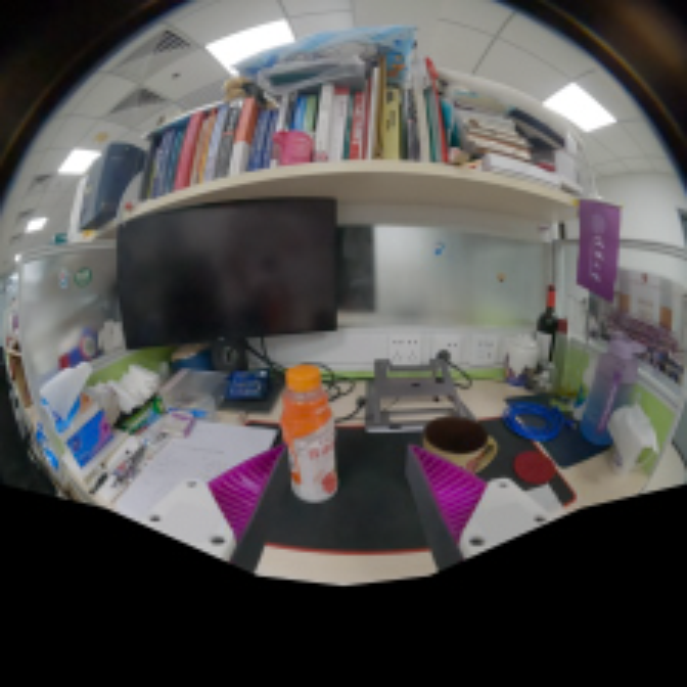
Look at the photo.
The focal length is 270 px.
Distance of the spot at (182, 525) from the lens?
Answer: 0.058 m
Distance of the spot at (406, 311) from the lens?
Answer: 0.691 m
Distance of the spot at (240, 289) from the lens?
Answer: 0.562 m
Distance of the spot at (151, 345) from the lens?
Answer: 0.537 m
